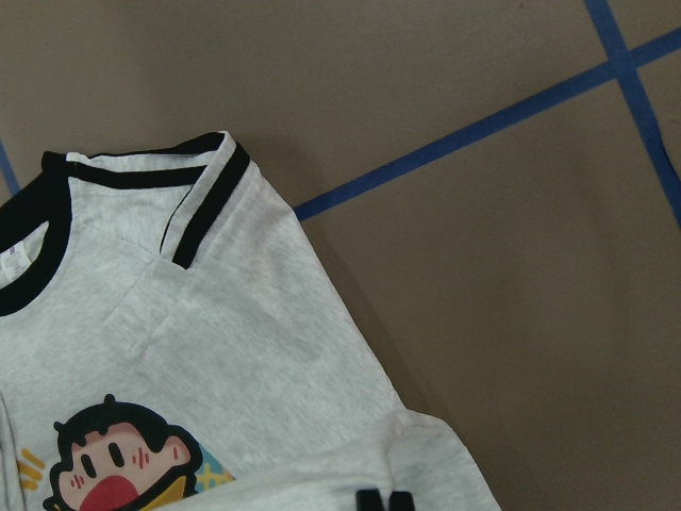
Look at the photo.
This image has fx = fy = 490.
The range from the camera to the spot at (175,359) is 335 millimetres.
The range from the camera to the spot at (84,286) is 351 millimetres.
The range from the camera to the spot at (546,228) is 274 millimetres.
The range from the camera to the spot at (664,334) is 264 millimetres.
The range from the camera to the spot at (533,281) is 279 millimetres.
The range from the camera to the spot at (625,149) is 261 millimetres.
